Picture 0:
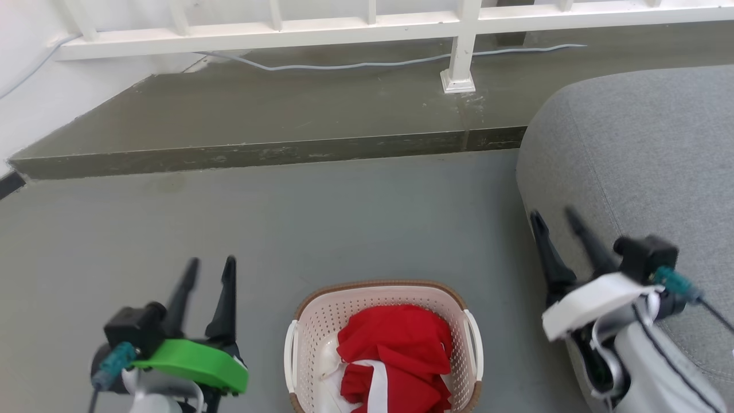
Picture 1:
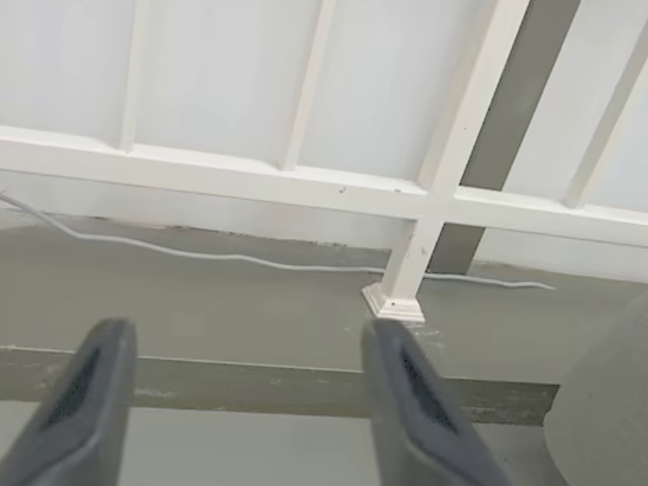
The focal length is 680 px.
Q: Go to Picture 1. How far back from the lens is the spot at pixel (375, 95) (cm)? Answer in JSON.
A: {"value_cm": 107.7}
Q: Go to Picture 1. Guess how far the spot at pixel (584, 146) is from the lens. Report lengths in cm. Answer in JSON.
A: {"value_cm": 114.3}
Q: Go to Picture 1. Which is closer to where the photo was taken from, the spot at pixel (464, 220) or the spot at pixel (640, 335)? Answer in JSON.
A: {"value": "spot at pixel (640, 335)"}
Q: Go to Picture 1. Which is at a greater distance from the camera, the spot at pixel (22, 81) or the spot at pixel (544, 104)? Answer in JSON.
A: {"value": "spot at pixel (544, 104)"}
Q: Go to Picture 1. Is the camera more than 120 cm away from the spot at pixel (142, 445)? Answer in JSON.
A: {"value": false}
